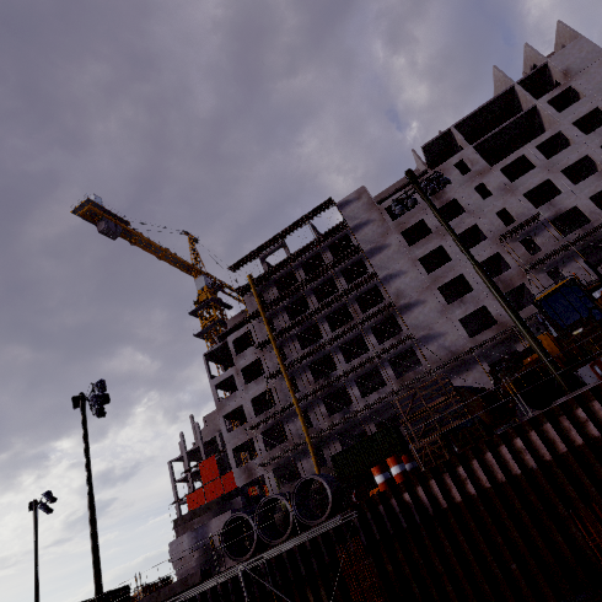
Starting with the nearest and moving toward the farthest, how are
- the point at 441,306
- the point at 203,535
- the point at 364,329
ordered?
the point at 203,535
the point at 441,306
the point at 364,329

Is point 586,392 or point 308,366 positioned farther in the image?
point 308,366

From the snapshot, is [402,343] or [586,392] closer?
[586,392]

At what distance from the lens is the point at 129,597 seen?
29.4m

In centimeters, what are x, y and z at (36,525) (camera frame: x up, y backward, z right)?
(-1796, -3287, -2101)

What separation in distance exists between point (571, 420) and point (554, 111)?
40975 millimetres

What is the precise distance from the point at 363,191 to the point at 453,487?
40.4 m

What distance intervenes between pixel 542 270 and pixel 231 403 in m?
35.5

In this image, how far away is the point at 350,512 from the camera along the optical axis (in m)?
12.8

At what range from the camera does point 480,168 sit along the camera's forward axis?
135 feet

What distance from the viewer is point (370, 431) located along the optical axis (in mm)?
37447

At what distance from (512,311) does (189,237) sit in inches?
2811

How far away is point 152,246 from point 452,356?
160 feet

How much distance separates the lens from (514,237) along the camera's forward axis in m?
37.1

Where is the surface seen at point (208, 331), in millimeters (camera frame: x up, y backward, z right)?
(-5050, -65984, -15060)

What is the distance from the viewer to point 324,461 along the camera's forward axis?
44.0 meters

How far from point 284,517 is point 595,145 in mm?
42694

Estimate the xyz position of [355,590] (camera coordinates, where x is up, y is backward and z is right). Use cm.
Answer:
(-667, -888, 127)

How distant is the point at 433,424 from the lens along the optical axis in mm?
13920

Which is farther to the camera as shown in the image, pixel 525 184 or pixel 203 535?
pixel 525 184

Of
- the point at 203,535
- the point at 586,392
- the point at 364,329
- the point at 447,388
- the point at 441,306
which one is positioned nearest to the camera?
the point at 586,392

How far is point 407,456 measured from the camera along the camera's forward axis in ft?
49.2

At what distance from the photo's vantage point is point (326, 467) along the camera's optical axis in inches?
1510
